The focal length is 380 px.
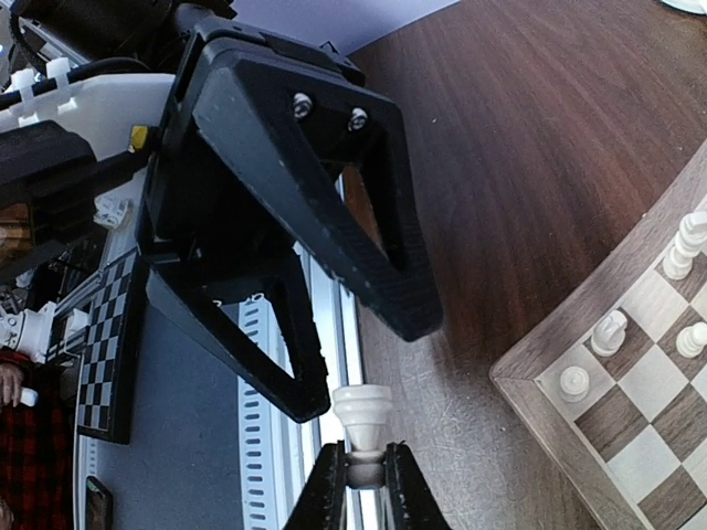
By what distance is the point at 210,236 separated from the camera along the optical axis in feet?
0.435

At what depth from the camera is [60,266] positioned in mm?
2346

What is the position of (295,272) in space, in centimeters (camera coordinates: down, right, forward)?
(0.4, -2.7, 15.8)

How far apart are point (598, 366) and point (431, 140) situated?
0.233 m

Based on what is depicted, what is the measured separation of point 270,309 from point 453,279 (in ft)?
0.551

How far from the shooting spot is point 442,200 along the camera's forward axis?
28.9cm

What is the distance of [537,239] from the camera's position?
23.6 cm

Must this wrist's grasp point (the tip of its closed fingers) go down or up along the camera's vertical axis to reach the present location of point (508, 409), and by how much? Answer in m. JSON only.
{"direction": "down", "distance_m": 0.035}

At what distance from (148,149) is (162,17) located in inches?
2.75

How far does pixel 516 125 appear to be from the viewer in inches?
10.97

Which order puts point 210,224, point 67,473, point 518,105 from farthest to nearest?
point 67,473 → point 518,105 → point 210,224

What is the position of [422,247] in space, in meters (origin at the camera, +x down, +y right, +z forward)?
(-0.004, 0.017, 0.098)

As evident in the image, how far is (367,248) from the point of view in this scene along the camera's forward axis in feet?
0.275

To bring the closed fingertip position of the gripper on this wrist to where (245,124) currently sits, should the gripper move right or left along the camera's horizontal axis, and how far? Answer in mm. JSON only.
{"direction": "left", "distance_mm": 27}

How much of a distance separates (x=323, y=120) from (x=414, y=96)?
0.976ft

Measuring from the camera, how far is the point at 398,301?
0.269 ft

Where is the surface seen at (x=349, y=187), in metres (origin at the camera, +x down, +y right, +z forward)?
(-0.070, -0.009, 0.348)

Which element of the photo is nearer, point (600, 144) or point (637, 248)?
point (637, 248)

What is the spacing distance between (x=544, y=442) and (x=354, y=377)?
0.469 feet

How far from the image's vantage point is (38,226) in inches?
2.86

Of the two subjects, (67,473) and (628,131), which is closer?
(628,131)

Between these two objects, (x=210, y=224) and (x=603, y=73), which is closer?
(x=210, y=224)

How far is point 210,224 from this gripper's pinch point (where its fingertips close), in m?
0.094

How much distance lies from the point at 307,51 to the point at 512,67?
28.2cm

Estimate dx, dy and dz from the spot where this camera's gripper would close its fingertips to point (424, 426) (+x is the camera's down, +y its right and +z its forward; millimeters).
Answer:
(53, 41, 134)

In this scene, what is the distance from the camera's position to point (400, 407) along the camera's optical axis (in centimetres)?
24.0

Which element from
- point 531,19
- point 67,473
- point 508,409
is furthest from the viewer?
point 67,473
